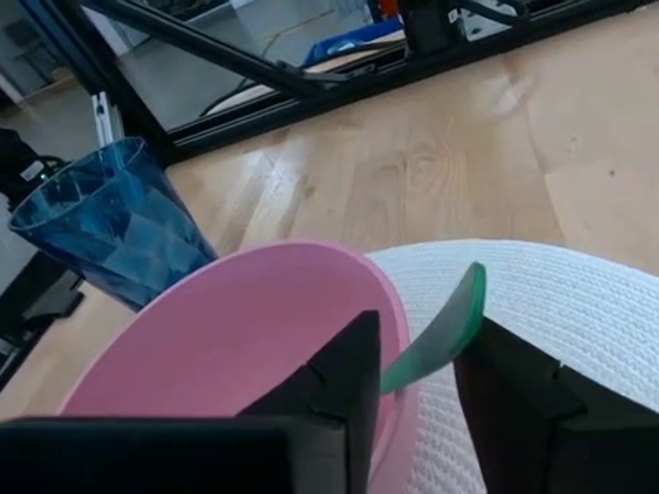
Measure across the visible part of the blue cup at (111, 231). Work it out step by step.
Actual span ≈ 7.6 cm
Edges: (64, 264), (173, 190)
Span in the image = sqrt((173 - 64)^2 + (264 - 190)^2) = 132 px
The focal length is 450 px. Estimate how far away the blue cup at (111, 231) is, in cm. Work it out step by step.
Distance = focal length * actual span / span in the image = 450 * 7.6 / 132 = 25.9 cm
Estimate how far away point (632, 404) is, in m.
0.06
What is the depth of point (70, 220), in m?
0.25
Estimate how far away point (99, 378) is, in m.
0.19
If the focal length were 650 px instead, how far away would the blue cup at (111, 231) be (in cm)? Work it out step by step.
Distance = focal length * actual span / span in the image = 650 * 7.6 / 132 = 37.4 cm
